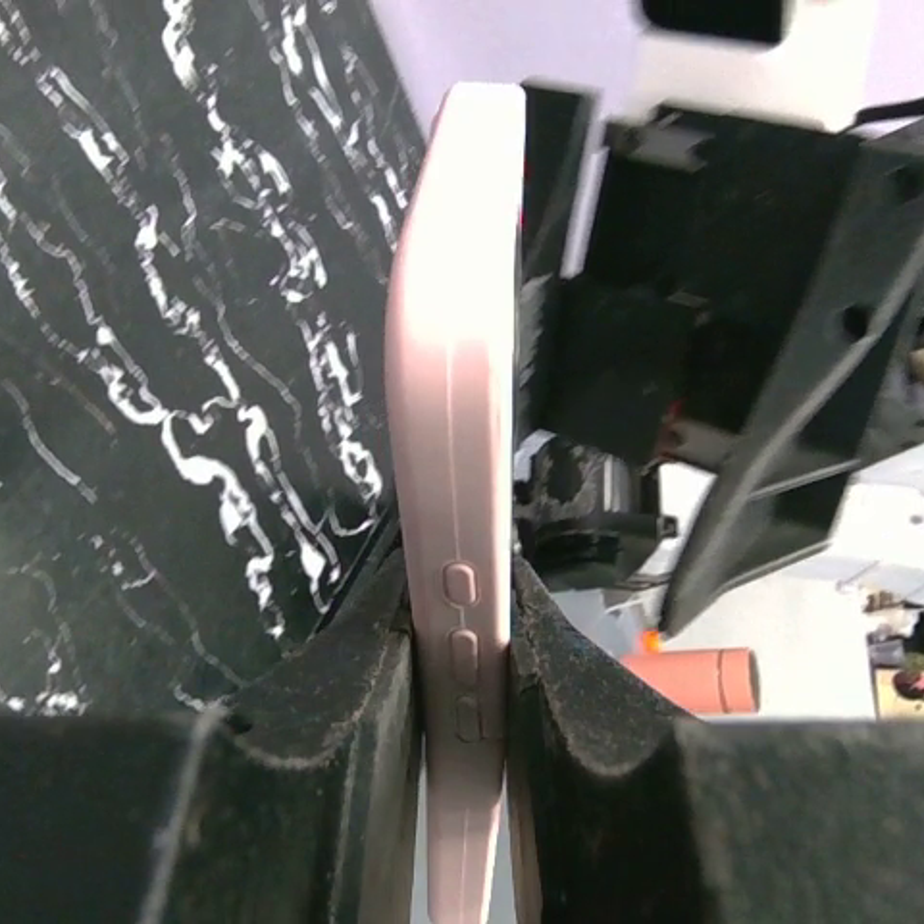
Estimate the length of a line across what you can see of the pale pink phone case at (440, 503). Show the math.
True size ≈ 1.2 cm
Edge pixels: (399, 502), (510, 505)
Apparent size = √((510 − 399)² + (505 − 502)²) = 111 px
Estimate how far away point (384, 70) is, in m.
0.595
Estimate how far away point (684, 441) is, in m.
0.244
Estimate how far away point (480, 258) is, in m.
0.080
